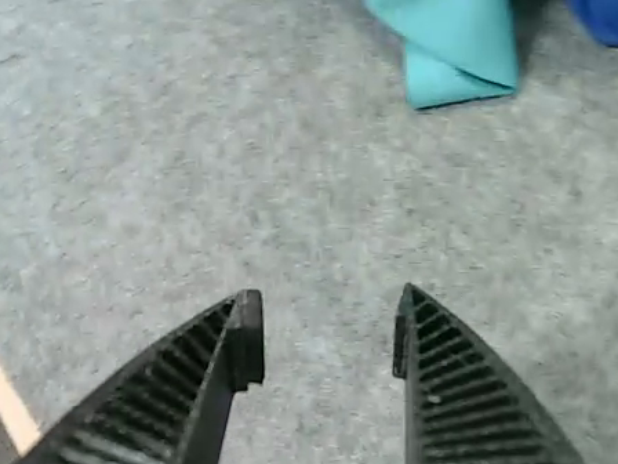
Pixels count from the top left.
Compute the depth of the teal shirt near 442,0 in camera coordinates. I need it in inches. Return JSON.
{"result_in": 7.9}

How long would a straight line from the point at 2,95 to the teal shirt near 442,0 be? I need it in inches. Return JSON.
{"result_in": 7.3}

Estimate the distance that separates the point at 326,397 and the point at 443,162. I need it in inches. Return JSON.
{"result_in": 3.3}

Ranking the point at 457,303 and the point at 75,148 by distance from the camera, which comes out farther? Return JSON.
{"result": "point at 75,148"}

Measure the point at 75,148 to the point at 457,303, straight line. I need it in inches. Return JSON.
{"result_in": 6.2}

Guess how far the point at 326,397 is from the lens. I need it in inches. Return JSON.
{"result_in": 7.9}

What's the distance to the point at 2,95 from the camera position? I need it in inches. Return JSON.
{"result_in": 10.4}

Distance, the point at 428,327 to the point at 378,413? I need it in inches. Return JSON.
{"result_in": 3.3}

